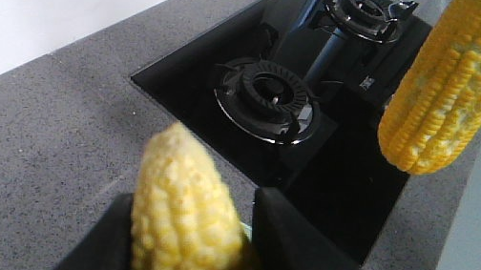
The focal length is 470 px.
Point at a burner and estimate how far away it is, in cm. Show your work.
Position in the image: (260, 94)
Edges: (214, 93), (317, 109)
Size in pixels = √((317 − 214)² + (109 − 93)²) = 104 px
Real size ≈ 17.2 cm
Depth = focal length × real size / size in pixels = 470 × 17.2 / 104 = 77.7 cm
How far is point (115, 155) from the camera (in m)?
0.597
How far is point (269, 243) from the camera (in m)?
0.095
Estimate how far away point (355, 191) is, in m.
0.676
